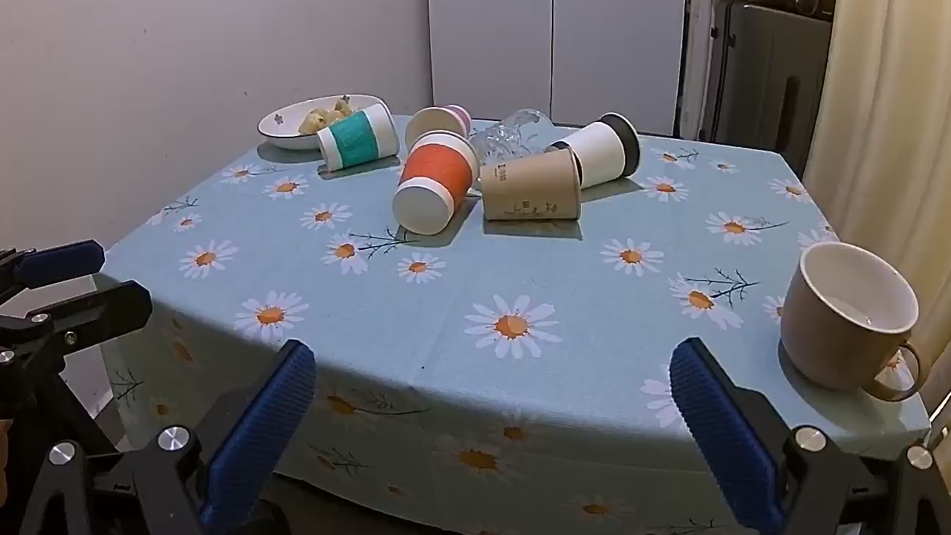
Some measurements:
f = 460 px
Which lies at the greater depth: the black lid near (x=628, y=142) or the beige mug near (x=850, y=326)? the black lid
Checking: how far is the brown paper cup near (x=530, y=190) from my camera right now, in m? 0.403 meters
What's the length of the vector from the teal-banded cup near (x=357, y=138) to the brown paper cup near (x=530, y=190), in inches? 9.7 inches
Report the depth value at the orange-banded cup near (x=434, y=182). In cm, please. 39.7 centimeters
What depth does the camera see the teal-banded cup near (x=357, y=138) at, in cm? 53.0 centimeters
